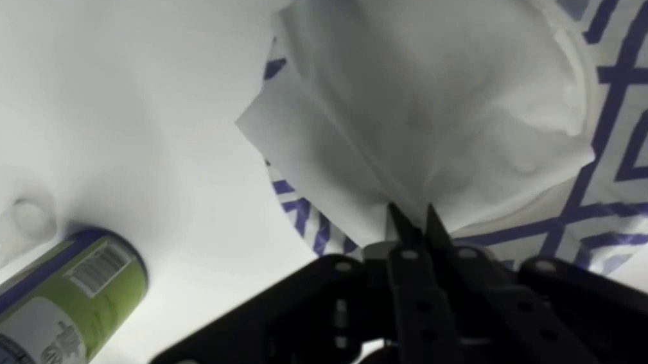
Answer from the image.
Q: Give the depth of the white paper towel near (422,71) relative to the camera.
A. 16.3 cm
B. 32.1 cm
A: A
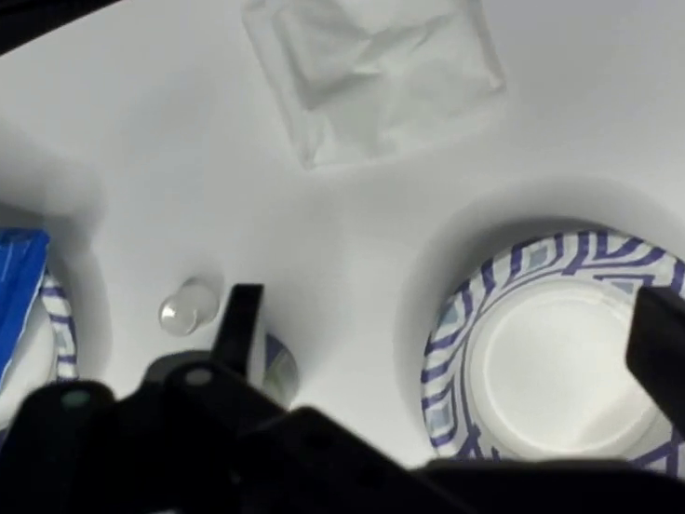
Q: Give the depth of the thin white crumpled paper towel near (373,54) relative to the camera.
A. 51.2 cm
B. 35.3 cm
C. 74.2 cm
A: B
